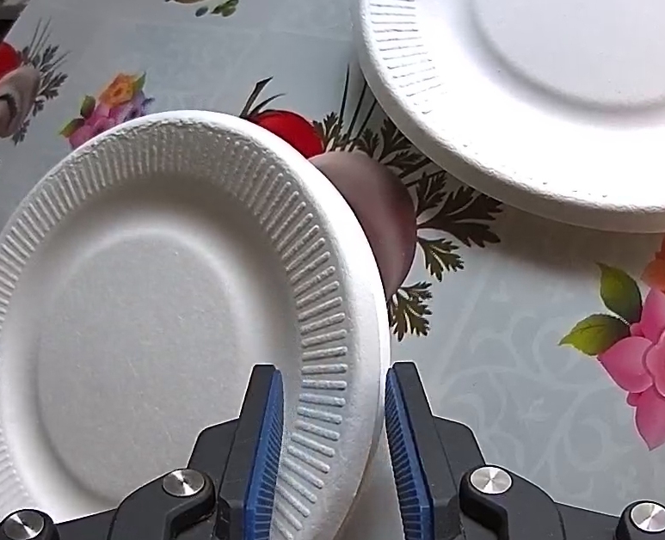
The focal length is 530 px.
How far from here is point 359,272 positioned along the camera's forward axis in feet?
0.445

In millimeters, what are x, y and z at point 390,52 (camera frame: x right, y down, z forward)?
(19, -72, 163)

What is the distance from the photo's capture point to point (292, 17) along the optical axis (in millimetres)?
207

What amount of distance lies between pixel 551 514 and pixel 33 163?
275mm

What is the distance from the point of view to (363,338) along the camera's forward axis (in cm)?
13.0

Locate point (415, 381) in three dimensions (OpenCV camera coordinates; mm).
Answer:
(18, 25, 114)

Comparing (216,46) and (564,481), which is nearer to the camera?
(564,481)

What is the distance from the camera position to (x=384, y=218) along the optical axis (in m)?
0.160

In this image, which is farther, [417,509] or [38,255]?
[38,255]

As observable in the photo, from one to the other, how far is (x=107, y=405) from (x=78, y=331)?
0.105ft

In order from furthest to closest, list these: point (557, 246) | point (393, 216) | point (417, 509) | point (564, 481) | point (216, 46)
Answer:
point (216, 46)
point (393, 216)
point (557, 246)
point (564, 481)
point (417, 509)

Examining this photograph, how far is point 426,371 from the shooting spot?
0.140m

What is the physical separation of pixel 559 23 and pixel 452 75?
0.045 m

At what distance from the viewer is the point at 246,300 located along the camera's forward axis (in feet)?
0.511

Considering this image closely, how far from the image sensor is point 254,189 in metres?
0.156

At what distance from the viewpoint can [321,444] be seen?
5.01 inches

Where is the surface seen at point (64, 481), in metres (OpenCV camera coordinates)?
(-0.096, 0.078, 0.163)

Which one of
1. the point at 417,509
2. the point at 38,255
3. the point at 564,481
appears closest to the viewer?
the point at 417,509

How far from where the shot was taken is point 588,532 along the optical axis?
0.235ft

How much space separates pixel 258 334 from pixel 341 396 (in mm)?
35

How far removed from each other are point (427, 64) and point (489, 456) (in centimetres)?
12.1

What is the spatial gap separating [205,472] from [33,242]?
147 millimetres

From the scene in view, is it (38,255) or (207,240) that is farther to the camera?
(38,255)
